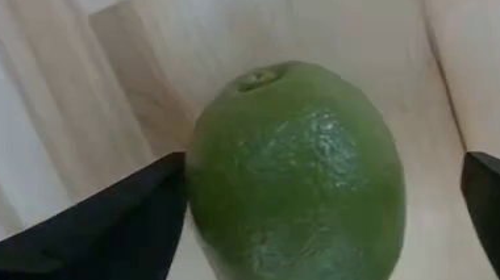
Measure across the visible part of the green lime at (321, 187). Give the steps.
Real size ~ 4.6 cm
Endpoints: (192, 214), (401, 172)
Size in the image = sqrt((401 - 192)**2 + (214 - 172)**2) = 213 px
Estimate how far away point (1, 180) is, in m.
0.124
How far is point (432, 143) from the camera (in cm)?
12.2
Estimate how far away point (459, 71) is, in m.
0.118
